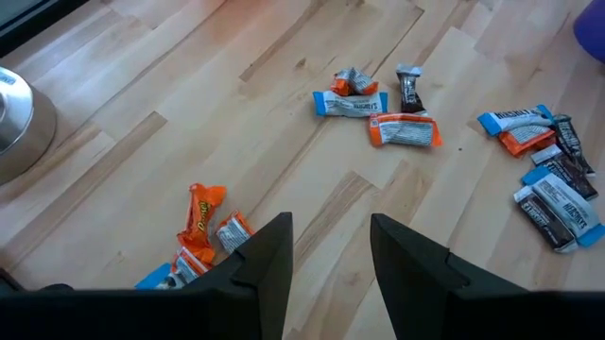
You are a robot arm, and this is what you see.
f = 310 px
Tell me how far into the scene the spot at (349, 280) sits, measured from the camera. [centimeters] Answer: Roughly 30.1cm
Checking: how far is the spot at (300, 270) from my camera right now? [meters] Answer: Roughly 0.300m
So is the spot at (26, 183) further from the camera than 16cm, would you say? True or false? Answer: True
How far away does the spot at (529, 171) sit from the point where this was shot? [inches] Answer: Roughly 14.3in
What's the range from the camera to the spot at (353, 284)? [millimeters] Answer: Roughly 300mm
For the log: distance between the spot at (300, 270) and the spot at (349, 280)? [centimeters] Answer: Roughly 4.9cm
